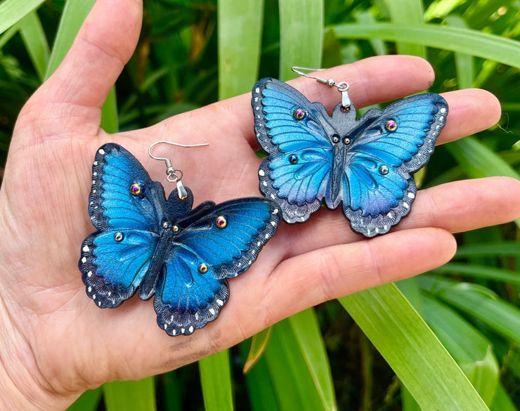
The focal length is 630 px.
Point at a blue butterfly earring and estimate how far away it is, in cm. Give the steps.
Position in the image: (167, 242)
Edges: (88, 213), (244, 270)
Size in the image = sqrt((244 - 88)^2 + (270 - 213)^2) = 166 px
True size ≈ 5.7 cm
Distance = focal length * true size / size in the image = 630 * 5.7 / 166 = 21.6 cm
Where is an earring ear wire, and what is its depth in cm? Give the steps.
Position in the image: (172, 170)
Edges: (168, 141), (182, 199)
Size in the image = sqrt((182 - 168)^2 + (199 - 141)^2) = 60 px
True size ≈ 2.2 cm
Distance = focal length * true size / size in the image = 630 * 2.2 / 60 = 23.1 cm
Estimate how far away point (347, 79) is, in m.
0.246
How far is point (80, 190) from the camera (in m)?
0.231
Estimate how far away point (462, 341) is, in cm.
22.8
